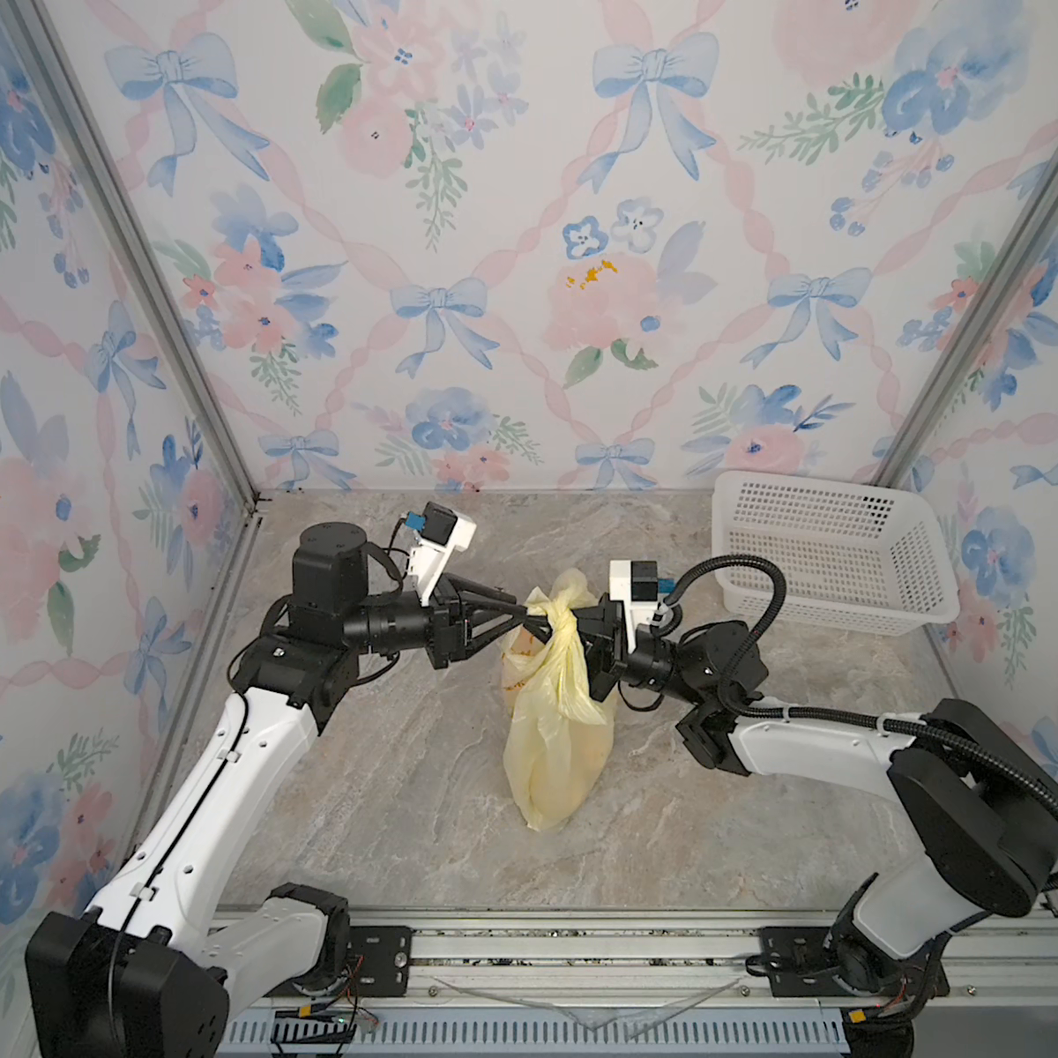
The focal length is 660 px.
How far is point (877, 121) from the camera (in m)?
0.804
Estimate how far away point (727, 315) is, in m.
1.007
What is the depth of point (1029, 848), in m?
0.455
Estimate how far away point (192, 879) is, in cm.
41.9
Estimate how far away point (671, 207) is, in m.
0.885
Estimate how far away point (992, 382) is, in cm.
98.2
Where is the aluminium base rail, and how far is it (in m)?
(489, 983), 0.752 m
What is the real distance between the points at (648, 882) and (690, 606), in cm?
43.3
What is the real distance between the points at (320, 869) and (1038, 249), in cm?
124.0
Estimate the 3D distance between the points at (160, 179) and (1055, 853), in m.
1.159
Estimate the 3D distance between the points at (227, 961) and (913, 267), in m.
1.149
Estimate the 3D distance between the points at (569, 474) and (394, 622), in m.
0.703
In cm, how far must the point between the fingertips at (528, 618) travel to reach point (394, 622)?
14.3
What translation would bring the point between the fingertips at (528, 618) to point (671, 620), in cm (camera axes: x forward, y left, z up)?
0.3, -14.9, -0.2
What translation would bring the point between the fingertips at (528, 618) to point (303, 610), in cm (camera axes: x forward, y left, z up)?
-11.2, 19.5, 1.6
